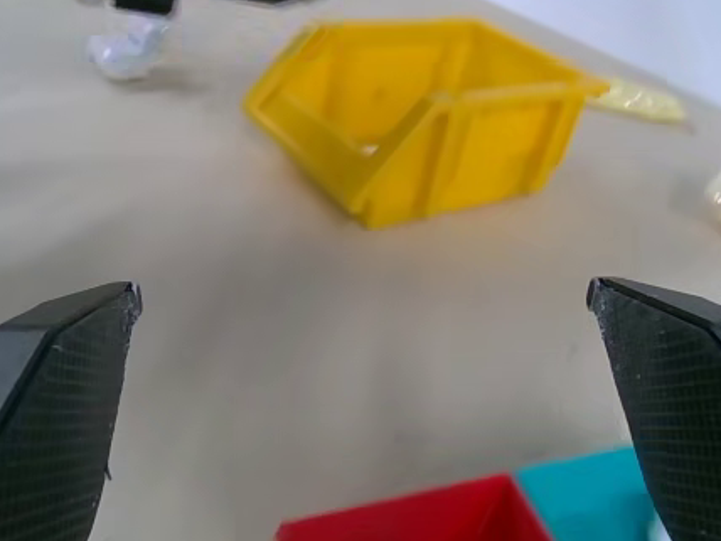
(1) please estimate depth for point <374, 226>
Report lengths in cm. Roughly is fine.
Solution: About 36 centimeters.
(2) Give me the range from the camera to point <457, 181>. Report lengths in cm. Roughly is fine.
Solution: About 37 centimeters.
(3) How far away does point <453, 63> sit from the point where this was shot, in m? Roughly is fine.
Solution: About 0.47 meters.
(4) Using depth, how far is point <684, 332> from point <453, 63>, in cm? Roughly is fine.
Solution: About 42 centimeters.
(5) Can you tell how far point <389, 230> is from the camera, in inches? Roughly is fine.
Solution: About 15 inches.
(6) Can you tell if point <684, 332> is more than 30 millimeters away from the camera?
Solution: Yes.
